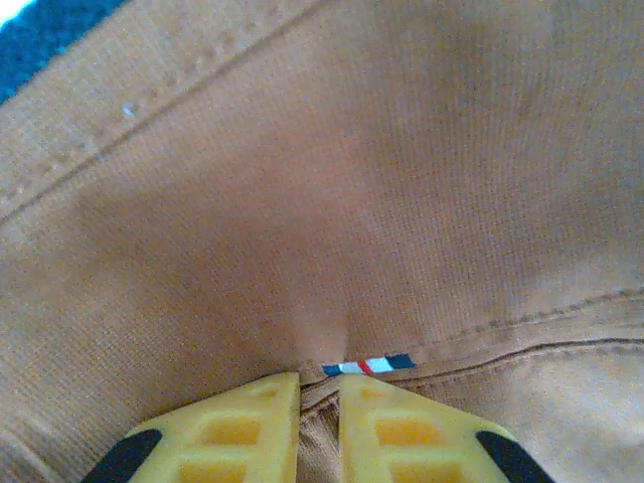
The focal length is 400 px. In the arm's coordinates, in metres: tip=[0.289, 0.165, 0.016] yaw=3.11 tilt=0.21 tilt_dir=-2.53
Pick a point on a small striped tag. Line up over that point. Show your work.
Small striped tag: at (367, 366)
Spot straight below the gripper: (318, 389)
Error right in the picture ≈ 0.010 m
Error up in the picture ≈ 0.009 m
Picture right, in the arm's axes = (cos(yaw), sin(yaw)) = (cos(3.11), sin(3.11)) = (-1.000, 0.032)
Picture up, in the arm's axes = (-sin(yaw), cos(yaw)) = (-0.032, -1.000)
Move = error right · picture right + error up · picture up = 0.010 · (-1.000, 0.032) + 0.009 · (-0.032, -1.000) = (-0.010, -0.009) m
Goal = tip + move = (0.289, 0.165) + (-0.010, -0.009) = (0.279, 0.156) m
Distance to move = √((-0.010)² + (-0.009)²) = 0.013 m
Lined up to begin with (within 0.02 m)? 0.013 < 0.02, so yes
